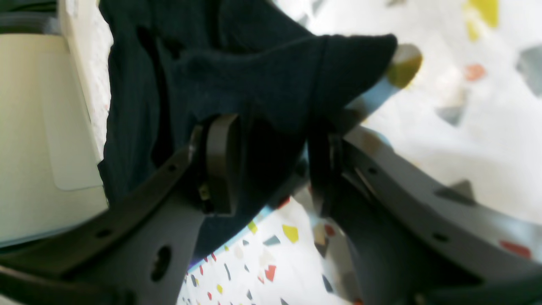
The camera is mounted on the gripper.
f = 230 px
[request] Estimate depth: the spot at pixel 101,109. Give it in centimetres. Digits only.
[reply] 53.5
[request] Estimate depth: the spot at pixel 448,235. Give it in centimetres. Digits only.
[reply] 5.2
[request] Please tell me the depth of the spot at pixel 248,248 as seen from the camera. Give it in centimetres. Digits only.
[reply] 16.8
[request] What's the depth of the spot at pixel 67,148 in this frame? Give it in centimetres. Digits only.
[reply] 70.2
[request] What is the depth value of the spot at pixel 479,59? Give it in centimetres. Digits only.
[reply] 6.7
